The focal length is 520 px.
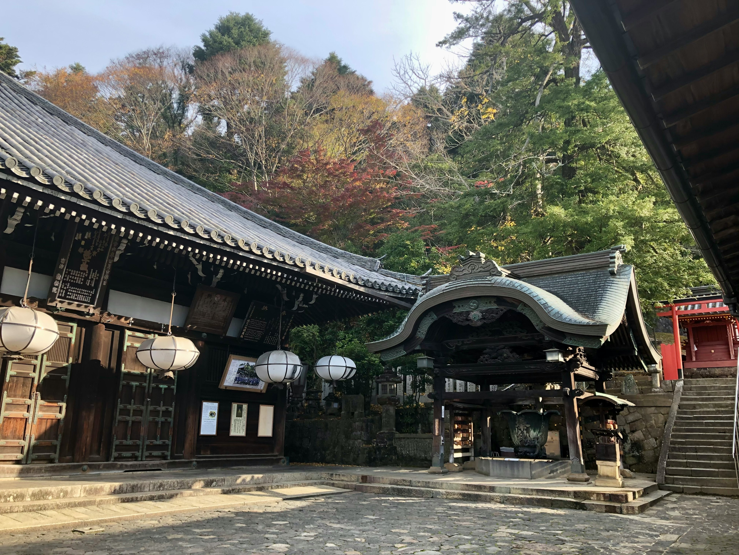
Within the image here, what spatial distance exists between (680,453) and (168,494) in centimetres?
1120

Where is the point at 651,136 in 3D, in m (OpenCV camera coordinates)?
(2.07, -1.04, 3.87)

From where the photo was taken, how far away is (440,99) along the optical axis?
27469 mm

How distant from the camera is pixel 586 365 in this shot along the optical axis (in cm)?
1073

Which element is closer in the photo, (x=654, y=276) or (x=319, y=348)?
(x=654, y=276)

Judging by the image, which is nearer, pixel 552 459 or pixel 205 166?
pixel 552 459

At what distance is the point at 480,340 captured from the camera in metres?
10.9

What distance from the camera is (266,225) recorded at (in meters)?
15.6

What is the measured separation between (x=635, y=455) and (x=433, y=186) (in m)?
12.7

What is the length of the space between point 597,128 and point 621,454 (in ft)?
33.6

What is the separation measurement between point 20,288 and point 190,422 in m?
4.29

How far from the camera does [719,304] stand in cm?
2175

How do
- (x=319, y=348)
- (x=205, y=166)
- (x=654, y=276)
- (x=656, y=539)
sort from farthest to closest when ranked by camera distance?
(x=205, y=166)
(x=319, y=348)
(x=654, y=276)
(x=656, y=539)

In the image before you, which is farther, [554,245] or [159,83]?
[159,83]

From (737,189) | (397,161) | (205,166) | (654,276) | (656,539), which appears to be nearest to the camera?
(737,189)

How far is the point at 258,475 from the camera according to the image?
34.0 feet

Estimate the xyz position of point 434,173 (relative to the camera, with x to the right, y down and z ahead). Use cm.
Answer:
(289, -463, 2331)

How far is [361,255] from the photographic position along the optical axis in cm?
1791

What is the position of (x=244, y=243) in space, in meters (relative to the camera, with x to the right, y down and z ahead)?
(-2.24, -0.61, 9.38)

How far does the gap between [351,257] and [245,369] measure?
207 inches

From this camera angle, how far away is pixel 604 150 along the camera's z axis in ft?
60.7

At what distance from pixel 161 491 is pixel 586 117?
16.9m

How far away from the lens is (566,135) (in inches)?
684
